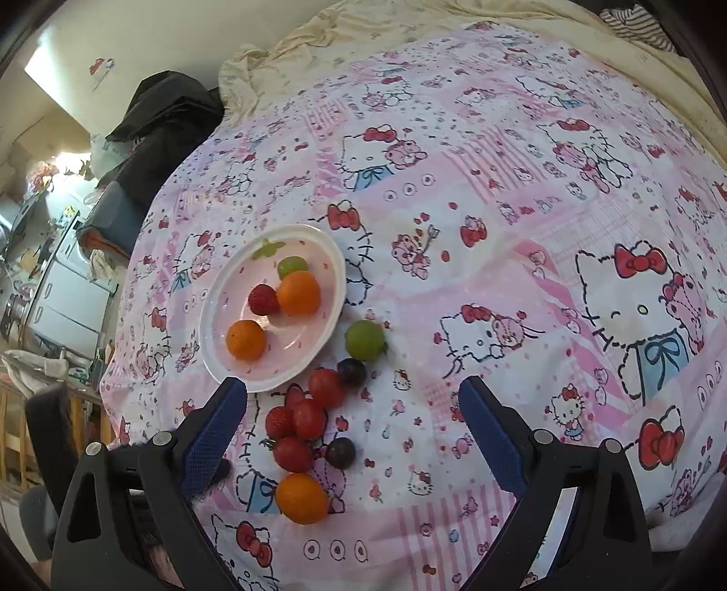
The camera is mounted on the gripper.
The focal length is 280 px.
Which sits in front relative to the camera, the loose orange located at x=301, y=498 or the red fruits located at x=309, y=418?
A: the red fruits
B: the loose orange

B

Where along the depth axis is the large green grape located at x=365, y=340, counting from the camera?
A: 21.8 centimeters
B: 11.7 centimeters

A

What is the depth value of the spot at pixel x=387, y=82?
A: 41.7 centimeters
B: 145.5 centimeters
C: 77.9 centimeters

A

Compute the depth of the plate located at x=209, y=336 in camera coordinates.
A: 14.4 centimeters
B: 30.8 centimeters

B

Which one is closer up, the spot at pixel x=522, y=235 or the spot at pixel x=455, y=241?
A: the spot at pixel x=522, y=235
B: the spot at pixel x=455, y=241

A

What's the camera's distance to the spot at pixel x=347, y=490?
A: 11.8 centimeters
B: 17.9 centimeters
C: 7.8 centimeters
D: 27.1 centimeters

B

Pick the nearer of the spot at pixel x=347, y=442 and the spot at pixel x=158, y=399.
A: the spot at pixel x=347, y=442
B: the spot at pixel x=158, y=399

A

